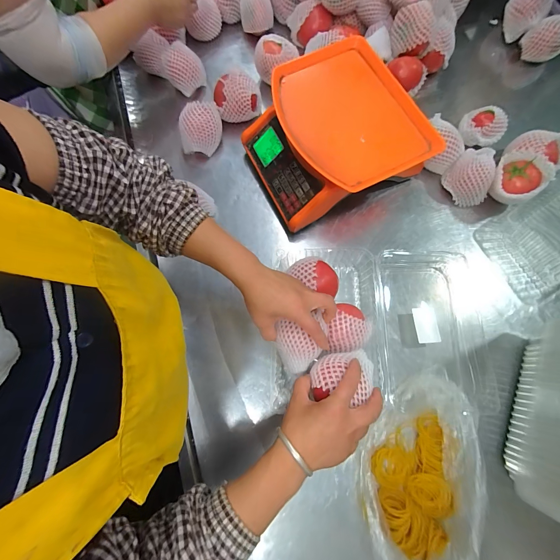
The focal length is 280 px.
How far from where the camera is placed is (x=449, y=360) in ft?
1.596

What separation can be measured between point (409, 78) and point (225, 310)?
2.036 ft

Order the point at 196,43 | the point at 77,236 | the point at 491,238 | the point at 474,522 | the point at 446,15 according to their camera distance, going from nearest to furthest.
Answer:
the point at 77,236, the point at 474,522, the point at 491,238, the point at 446,15, the point at 196,43

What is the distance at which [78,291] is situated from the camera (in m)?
0.203

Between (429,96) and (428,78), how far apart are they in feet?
0.120

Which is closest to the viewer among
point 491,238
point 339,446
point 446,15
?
point 339,446

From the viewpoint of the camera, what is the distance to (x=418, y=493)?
0.425 metres

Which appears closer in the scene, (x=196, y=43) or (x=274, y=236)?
(x=274, y=236)

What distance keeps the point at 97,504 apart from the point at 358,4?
89.5 centimetres

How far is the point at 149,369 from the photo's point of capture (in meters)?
0.240

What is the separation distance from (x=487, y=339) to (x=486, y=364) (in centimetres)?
4.5

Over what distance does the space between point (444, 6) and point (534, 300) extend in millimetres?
626

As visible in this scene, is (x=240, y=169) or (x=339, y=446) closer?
(x=339, y=446)

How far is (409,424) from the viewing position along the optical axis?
0.458 meters

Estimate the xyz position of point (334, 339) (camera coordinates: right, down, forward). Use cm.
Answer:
(8.6, 9.3, 44.1)

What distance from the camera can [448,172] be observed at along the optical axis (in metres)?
0.549

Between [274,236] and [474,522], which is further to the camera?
[274,236]

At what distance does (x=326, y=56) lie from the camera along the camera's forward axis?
52.0cm

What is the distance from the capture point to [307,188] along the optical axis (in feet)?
1.685

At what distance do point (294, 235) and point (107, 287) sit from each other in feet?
1.279

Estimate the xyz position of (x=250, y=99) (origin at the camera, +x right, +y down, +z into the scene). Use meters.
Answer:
(-0.061, -0.377, 0.590)

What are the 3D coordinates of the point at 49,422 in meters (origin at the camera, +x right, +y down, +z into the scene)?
(-0.145, 0.089, 0.177)

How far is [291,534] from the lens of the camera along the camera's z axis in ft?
1.408
